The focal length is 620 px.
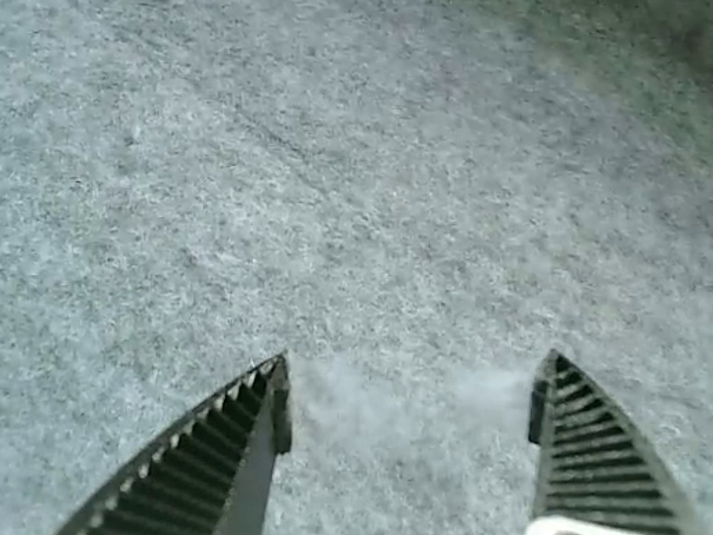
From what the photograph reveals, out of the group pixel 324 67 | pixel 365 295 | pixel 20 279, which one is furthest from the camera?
pixel 324 67

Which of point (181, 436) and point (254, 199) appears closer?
point (181, 436)

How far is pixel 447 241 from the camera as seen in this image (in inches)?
9.29

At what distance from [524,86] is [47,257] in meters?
0.213

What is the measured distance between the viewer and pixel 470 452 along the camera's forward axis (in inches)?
7.80

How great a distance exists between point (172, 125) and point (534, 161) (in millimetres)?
148

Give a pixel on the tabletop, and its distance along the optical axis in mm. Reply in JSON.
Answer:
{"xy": [299, 115], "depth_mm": 247}

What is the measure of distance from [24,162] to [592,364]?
0.209 meters

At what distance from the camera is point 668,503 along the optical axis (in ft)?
0.288

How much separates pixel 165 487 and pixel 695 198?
26.7 centimetres

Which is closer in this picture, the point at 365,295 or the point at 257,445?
the point at 257,445

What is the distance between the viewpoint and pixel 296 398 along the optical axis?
0.192 meters

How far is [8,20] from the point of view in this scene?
0.234 metres

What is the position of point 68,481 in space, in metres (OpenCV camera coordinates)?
(-0.078, 0.058, 0.165)

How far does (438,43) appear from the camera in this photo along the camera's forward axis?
0.289m

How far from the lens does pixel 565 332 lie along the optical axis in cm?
22.9

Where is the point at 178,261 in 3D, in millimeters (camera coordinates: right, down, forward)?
(-59, -2, 204)

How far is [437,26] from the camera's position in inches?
11.57
